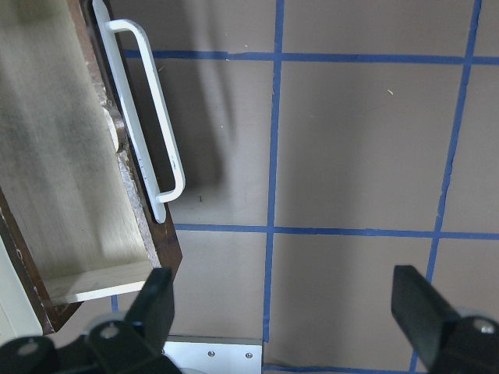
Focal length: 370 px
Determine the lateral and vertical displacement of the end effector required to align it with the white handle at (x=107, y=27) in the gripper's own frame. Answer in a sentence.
Go 14.6 cm left and 14.1 cm up.
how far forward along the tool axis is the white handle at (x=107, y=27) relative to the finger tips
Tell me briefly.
19.0 cm along the approach axis.
